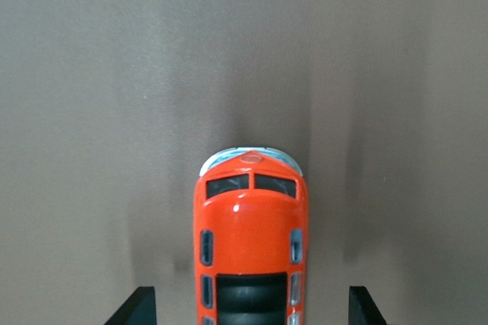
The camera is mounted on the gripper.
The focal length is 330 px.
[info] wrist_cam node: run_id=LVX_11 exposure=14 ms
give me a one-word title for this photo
toy
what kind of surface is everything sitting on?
it's a plain, smooth grey surface with some soft shadows or reflections on it.
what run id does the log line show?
LVX_11
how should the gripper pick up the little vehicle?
gently, by its two long sides
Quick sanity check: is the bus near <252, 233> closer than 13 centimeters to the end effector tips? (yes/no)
yes
